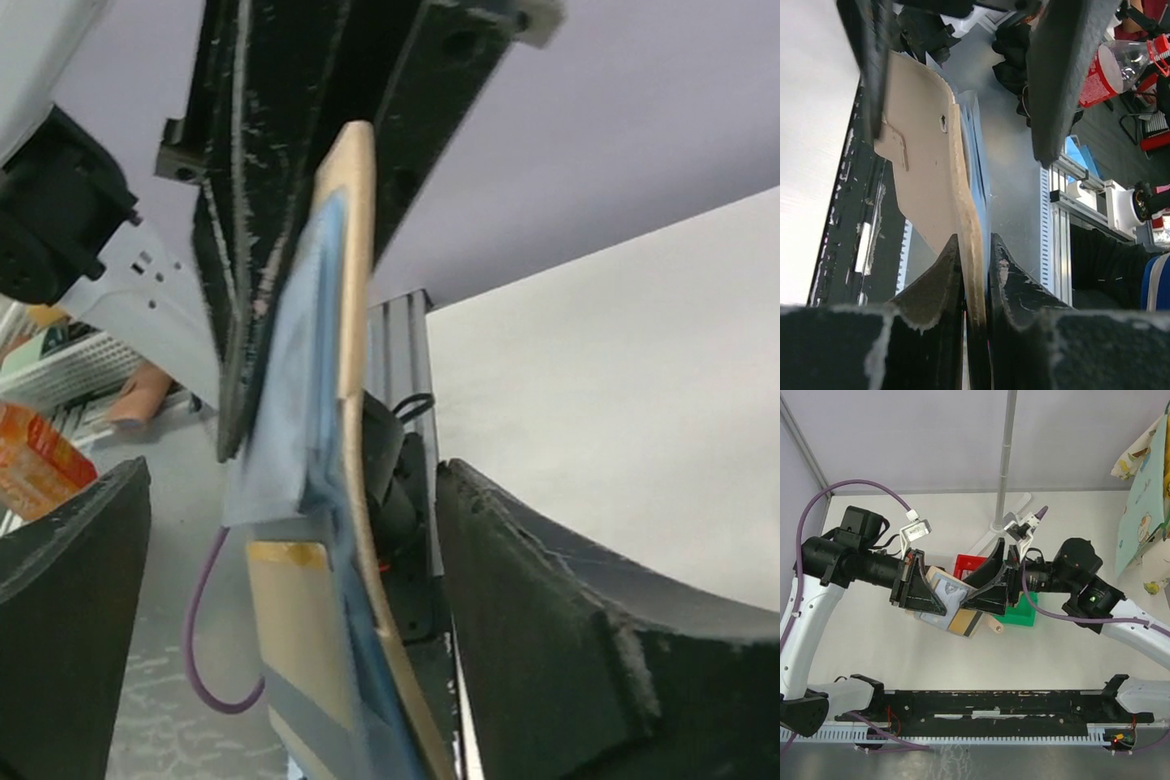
How close are the fingertips to the blue pocket located at (288, 439), distance-wise?
=> 0.7 cm.
